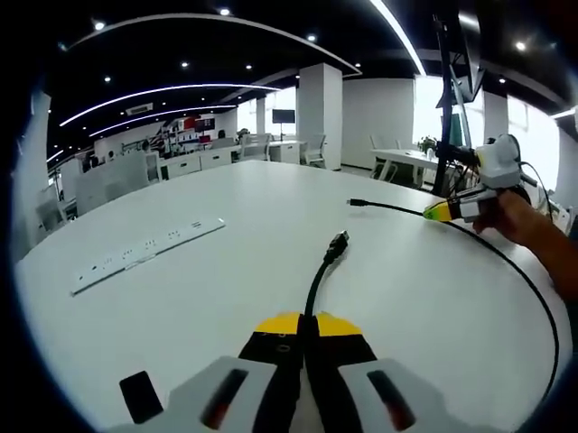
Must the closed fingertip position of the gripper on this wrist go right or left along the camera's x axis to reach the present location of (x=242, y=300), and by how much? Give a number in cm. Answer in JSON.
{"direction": "left", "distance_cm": 5.0}

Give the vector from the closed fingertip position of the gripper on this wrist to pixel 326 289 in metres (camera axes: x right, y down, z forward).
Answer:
(0.024, 0.011, 0.041)

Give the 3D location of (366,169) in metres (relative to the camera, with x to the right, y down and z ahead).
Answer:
(1.641, -1.372, 4.613)

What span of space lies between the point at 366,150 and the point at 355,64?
2.251 m

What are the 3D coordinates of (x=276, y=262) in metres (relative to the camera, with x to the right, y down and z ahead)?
(-0.028, 0.044, 0.200)

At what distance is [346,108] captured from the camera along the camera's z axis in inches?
172.45

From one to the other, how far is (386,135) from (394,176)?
8.790ft

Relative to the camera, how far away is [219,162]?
2.041m

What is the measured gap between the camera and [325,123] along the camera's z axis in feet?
12.085

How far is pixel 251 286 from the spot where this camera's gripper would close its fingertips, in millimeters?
64

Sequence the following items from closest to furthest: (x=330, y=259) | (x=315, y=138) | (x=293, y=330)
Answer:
(x=293, y=330) → (x=330, y=259) → (x=315, y=138)

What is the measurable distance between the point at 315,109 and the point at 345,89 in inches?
60.23

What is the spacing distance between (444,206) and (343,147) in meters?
5.123

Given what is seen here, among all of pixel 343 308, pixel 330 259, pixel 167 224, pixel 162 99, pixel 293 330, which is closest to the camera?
pixel 293 330

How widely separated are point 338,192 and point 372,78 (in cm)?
504.1

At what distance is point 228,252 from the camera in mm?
216

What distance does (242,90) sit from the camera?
16.747ft

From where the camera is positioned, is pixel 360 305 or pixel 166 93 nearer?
pixel 360 305

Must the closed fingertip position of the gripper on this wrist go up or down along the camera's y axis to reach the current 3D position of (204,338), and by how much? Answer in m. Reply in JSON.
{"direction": "down", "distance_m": 0.039}

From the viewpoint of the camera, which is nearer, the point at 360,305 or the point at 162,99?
the point at 360,305

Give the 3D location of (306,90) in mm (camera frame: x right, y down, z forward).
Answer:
(85, -2988, 3580)

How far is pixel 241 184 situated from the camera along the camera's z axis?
49.3 cm

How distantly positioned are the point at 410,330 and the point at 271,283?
13.1cm

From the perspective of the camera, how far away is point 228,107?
19.617 ft

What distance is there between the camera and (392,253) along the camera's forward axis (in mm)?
211

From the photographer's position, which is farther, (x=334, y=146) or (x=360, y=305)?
(x=334, y=146)

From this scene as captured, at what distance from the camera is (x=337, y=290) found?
0.536 ft
